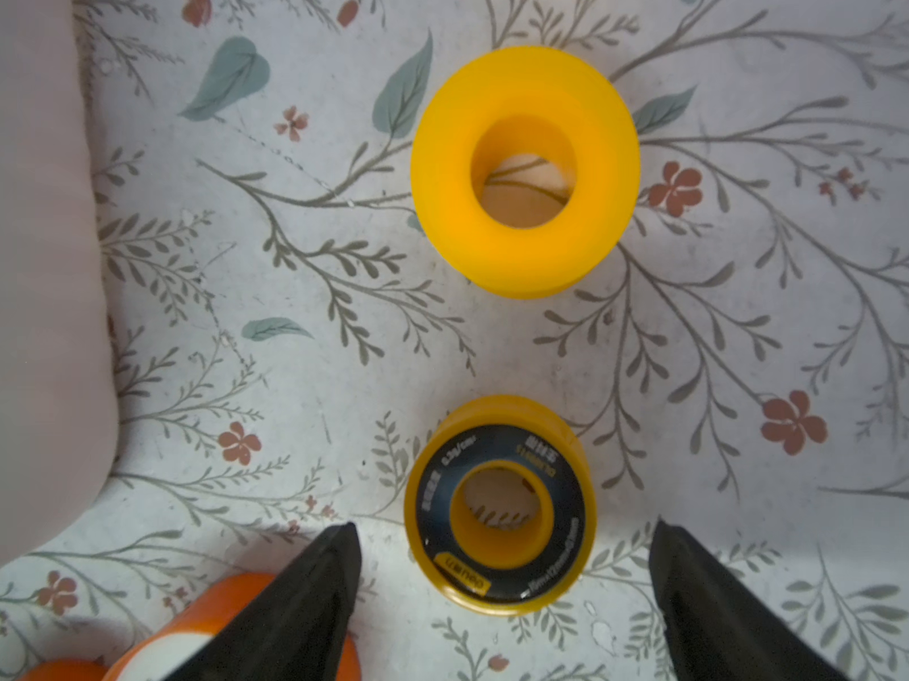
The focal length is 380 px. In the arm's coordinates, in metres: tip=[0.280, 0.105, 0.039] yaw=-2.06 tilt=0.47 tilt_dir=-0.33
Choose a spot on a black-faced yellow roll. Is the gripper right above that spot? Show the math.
Black-faced yellow roll: pixel (433, 500)
Going straight down, the gripper lands at: (512, 499)
Offset right in the picture ≈ -0.021 m
Offset up in the picture ≈ 0.007 m
Picture right, in the arm's axes = (cos(yaw), sin(yaw)) = (cos(-2.06), sin(-2.06)) = (-0.470, -0.883)
Picture up, in the arm's axes = (-sin(yaw), cos(yaw)) = (0.883, -0.470)
Move = offset right * picture right + offset up * picture up = -0.021 * (-0.470, -0.883) + 0.007 * (0.883, -0.470) = (0.016, 0.015) m
New position = tip + move = (0.280, 0.105) + (0.016, 0.015) = (0.296, 0.120) m
Length of the move = sqrt(0.016^2 + 0.015^2) = 0.022 m
Lined up (within 0.02 m)? 0.022 >= 0.02, so no
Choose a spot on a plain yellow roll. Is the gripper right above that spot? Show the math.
Plain yellow roll: pixel (440, 171)
Going straight down, the gripper lands at: (512, 499)
Offset right in the picture ≈ -0.017 m
Offset up in the picture ≈ 0.088 m
Picture right, in the arm's axes = (cos(yaw), sin(yaw)) = (cos(-2.06), sin(-2.06)) = (-0.470, -0.883)
Picture up, in the arm's axes = (-sin(yaw), cos(yaw)) = (0.883, -0.470)
Move = offset right * picture right + offset up * picture up = -0.017 * (-0.470, -0.883) + 0.088 * (0.883, -0.470) = (0.086, -0.026) m
New position = tip + move = (0.280, 0.105) + (0.086, -0.026) = (0.366, 0.079) m
Length of the move = sqrt(0.086^2 + (-0.026)^2) = 0.090 m
Lined up (within 0.02 m)? 0.090 >= 0.02, so no
